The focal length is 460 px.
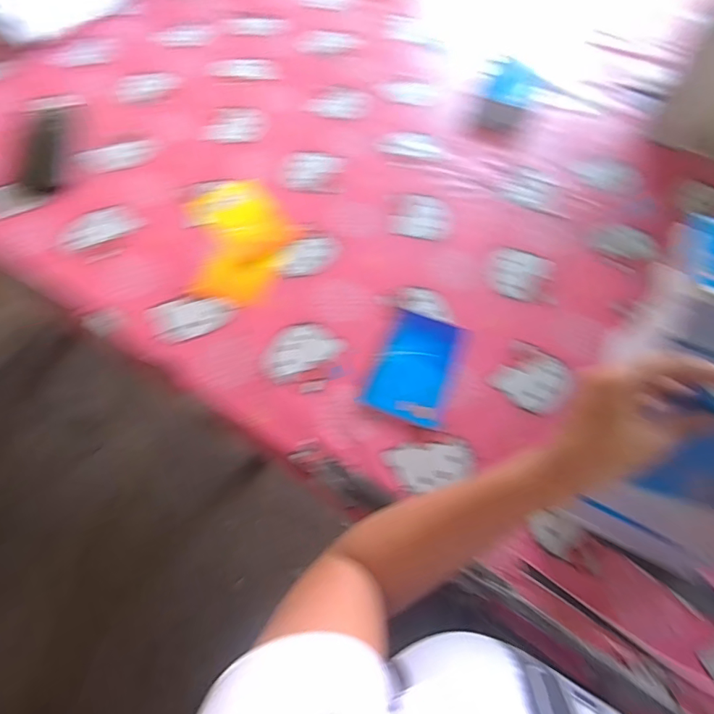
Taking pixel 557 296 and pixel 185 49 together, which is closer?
pixel 557 296

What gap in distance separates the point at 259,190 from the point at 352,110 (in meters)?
0.22

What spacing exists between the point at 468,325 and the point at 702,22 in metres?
0.80

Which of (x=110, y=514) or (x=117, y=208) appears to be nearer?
(x=117, y=208)

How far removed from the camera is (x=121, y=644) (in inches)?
52.99

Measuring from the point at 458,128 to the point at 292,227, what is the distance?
0.32 m

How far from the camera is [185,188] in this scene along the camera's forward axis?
0.63m

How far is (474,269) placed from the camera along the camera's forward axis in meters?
0.59

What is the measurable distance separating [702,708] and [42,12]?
4.190 feet

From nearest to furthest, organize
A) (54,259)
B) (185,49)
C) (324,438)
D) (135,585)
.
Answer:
(324,438), (54,259), (185,49), (135,585)

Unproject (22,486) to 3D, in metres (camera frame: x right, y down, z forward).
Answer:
(-1.004, 0.391, 1.368)

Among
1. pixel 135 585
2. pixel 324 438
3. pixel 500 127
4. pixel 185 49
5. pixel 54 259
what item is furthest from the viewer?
pixel 135 585

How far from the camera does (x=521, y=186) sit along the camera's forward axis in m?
0.66

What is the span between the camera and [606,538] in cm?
42.9

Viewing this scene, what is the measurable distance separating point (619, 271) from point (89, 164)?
723 mm

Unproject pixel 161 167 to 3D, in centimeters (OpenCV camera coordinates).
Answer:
(-27.6, -26.6, 64.0)

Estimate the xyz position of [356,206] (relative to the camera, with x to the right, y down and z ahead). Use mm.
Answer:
(0, -204, 617)

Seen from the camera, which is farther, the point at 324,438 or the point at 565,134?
the point at 565,134

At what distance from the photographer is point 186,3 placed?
83.8cm

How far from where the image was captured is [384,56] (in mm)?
774

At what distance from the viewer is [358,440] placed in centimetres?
46.6

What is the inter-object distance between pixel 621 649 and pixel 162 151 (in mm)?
791

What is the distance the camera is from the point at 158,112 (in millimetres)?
694
